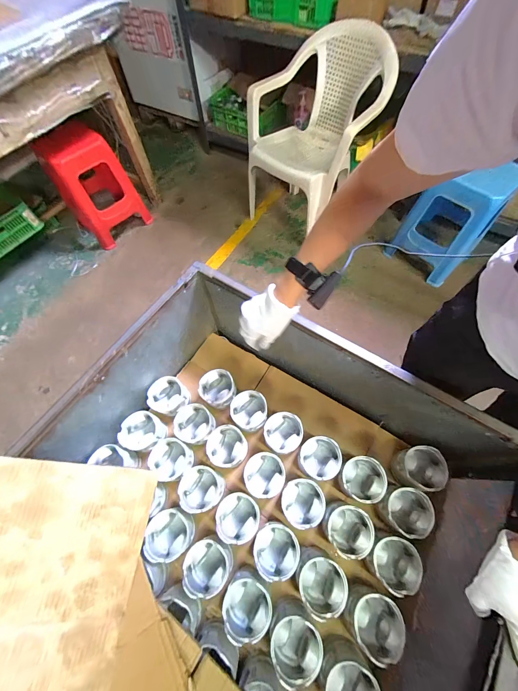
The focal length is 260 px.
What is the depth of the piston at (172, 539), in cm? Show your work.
Opposite edges: (168, 508), (168, 563)
True span ≈ 12.3 cm
Span in the image = 563 − 508 = 55 px
Distance from the camera = focal length × true span / span in the image = 260 × 12.3 / 55 = 58.1 cm
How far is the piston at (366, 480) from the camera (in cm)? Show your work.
Opposite edges: (338, 480), (387, 480)
True span ≈ 11.3 cm
Span in the image = 387 − 338 = 49 px
Distance from the camera = focal length × true span / span in the image = 260 × 11.3 / 49 = 60.0 cm
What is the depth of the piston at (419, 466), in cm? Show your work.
Opposite edges: (390, 468), (448, 468)
True span ≈ 13.6 cm
Span in the image = 448 − 390 = 58 px
Distance from the camera = focal length × true span / span in the image = 260 × 13.6 / 58 = 61.0 cm
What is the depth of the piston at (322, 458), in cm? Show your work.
Opposite edges: (320, 435), (320, 481)
True span ≈ 10.9 cm
Span in the image = 481 − 435 = 46 px
Distance from the camera = focal length × true span / span in the image = 260 × 10.9 / 46 = 61.6 cm
